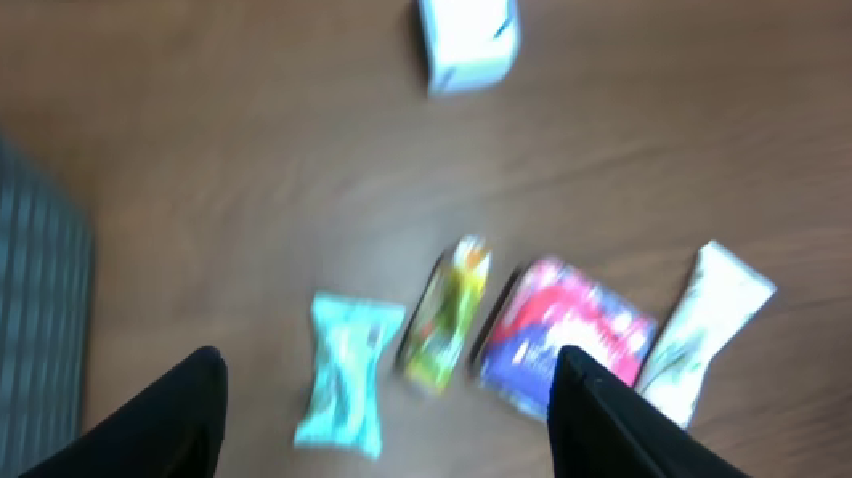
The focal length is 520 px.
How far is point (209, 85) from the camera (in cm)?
56.4
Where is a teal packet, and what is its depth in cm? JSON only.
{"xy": [357, 324], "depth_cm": 47.9}
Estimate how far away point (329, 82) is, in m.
0.577
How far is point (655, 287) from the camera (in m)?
0.541
